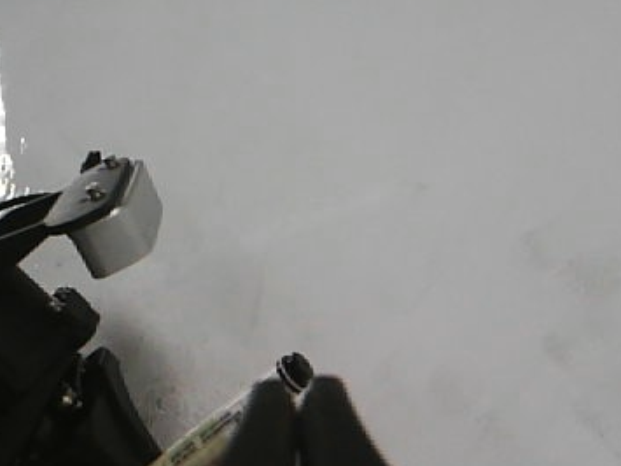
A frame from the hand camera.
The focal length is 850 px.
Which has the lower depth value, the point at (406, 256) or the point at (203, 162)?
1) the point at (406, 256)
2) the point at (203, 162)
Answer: 1) the point at (406, 256)
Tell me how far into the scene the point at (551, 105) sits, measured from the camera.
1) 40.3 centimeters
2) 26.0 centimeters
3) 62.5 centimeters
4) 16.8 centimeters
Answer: 1) 40.3 centimeters
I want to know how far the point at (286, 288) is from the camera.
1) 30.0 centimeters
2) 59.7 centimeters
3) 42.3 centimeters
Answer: 3) 42.3 centimeters
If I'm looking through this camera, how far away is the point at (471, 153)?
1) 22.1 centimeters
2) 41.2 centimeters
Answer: 2) 41.2 centimeters
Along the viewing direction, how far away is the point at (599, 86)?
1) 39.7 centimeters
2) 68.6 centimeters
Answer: 1) 39.7 centimeters
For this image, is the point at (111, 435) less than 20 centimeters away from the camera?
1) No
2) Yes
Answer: 1) No
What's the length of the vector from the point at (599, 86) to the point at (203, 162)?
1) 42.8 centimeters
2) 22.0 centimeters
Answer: 2) 22.0 centimeters
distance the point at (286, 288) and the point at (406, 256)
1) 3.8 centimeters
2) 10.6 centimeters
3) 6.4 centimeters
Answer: 3) 6.4 centimeters
